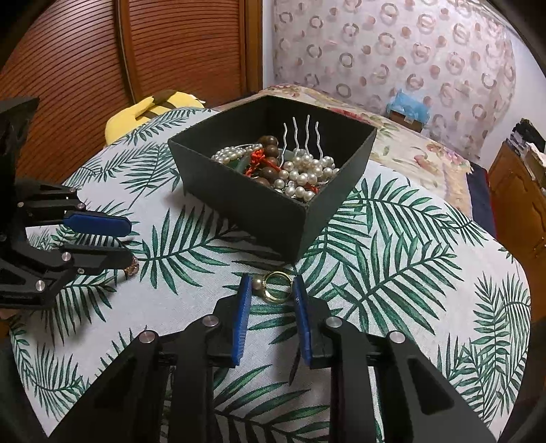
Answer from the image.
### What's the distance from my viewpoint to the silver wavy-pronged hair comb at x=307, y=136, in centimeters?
The depth is 18.2 centimeters.

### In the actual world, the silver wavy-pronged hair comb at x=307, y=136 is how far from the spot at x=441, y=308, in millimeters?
It's about 187 millimeters.

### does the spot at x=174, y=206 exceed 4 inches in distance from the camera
Yes

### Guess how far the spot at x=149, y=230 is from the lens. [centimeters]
Roughly 15.9 centimeters.

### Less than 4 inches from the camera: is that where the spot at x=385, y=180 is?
No

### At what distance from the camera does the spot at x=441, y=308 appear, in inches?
The camera is 4.4 inches from the spot at x=441, y=308.

